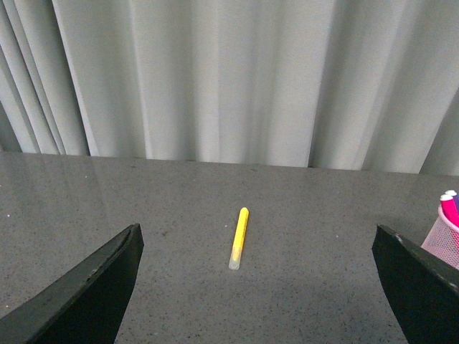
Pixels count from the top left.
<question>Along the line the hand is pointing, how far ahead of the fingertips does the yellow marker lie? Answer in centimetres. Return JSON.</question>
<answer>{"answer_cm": 25.8}</answer>
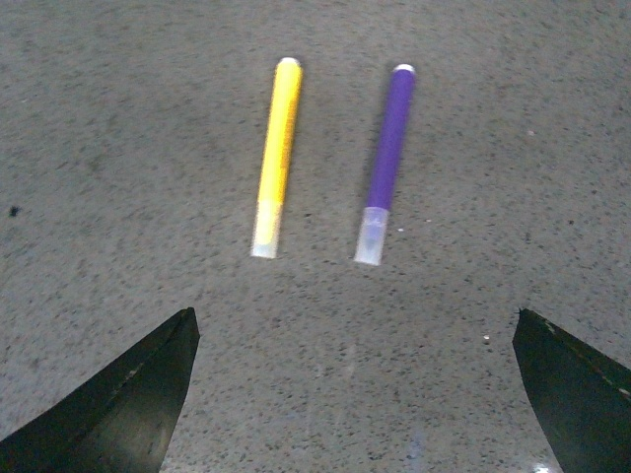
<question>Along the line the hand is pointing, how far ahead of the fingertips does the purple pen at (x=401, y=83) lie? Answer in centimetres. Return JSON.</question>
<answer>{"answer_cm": 18.8}</answer>
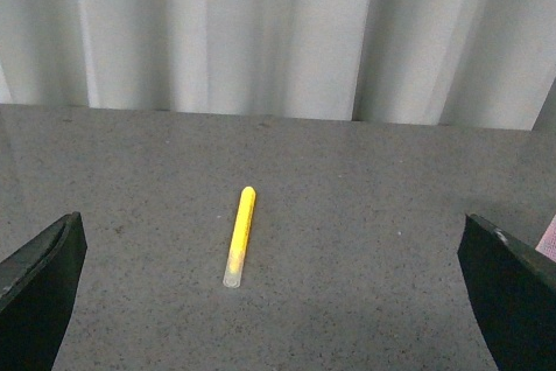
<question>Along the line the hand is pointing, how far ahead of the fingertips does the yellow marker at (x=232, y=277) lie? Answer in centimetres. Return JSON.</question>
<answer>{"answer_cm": 22.4}</answer>
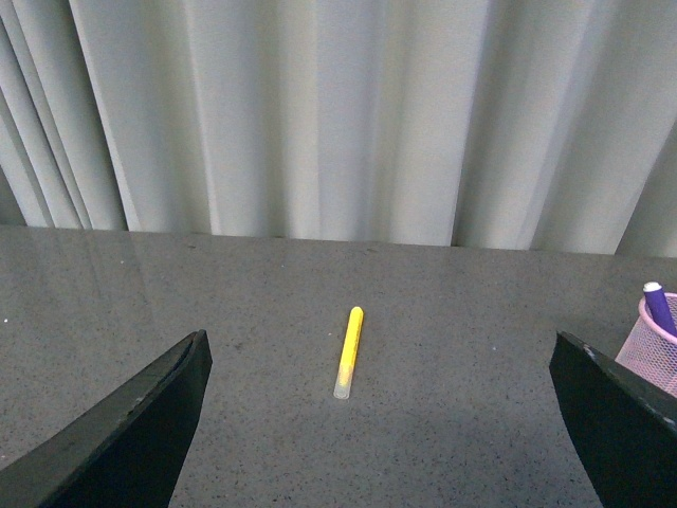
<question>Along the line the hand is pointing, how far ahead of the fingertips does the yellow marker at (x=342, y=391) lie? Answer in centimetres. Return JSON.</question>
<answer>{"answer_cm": 22.0}</answer>
